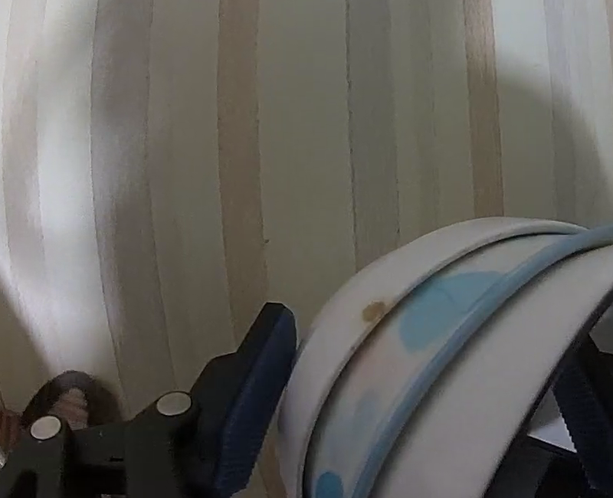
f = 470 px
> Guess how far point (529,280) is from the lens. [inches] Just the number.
2.9
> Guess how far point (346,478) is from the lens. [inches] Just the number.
2.9
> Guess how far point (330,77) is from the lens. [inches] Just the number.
5.1
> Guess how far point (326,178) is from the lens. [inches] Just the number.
5.2
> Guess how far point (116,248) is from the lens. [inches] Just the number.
4.7
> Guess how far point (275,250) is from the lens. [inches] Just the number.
5.2
